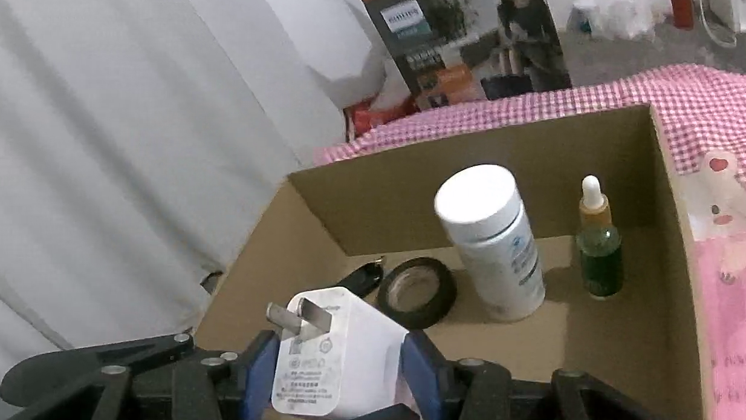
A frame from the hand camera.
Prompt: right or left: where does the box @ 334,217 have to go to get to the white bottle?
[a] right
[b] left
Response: [a]

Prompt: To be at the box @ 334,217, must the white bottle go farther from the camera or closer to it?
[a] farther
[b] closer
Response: [a]

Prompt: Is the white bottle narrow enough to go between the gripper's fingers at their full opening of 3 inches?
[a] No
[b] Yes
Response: [b]

